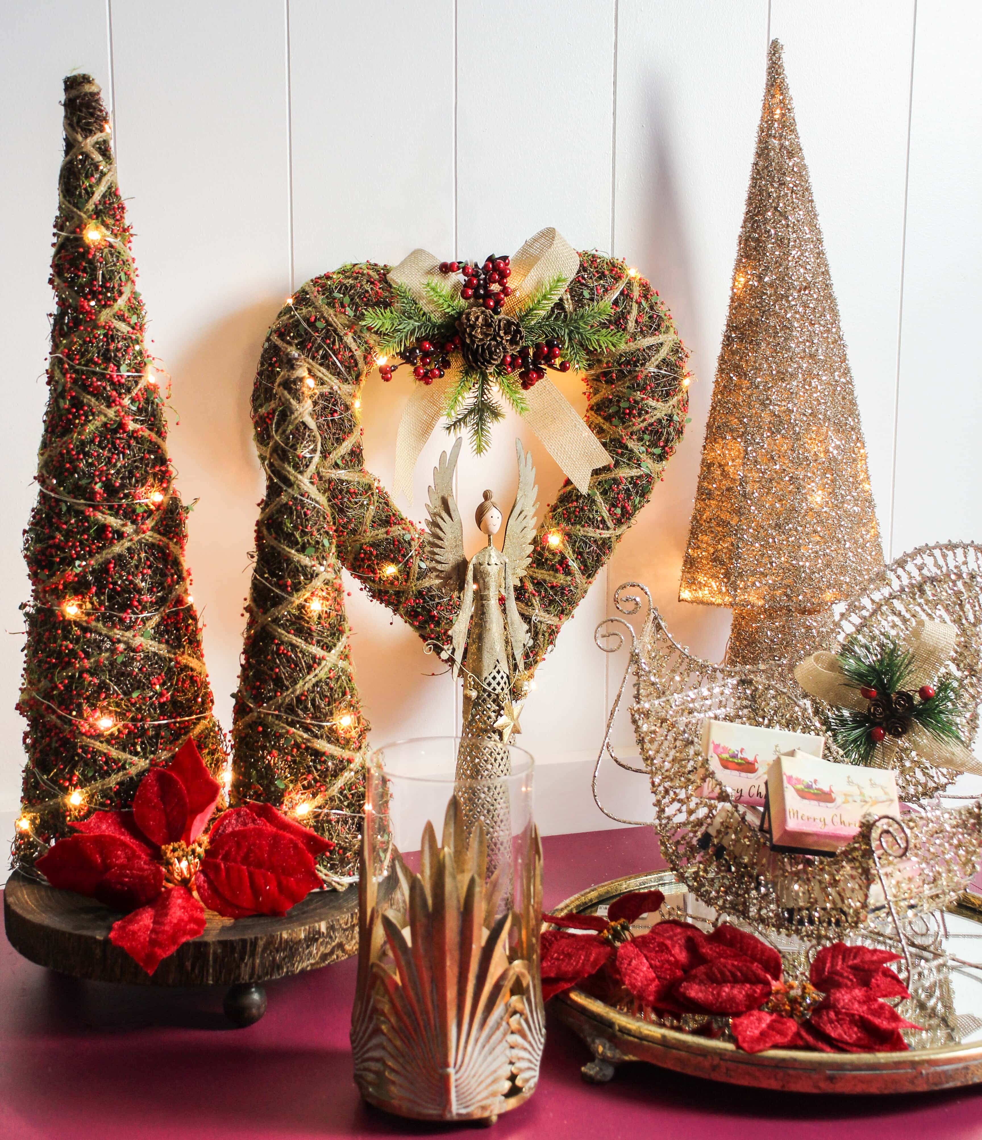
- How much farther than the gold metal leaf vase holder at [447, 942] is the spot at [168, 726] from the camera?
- 7.4 inches.
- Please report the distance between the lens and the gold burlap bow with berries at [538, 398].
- 50.0 inches.
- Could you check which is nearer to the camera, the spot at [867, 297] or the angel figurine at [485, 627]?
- The angel figurine at [485, 627].
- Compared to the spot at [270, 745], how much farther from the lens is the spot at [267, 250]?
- 6.8 inches.
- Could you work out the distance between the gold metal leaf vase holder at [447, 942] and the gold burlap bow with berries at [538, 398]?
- 20.8 inches.
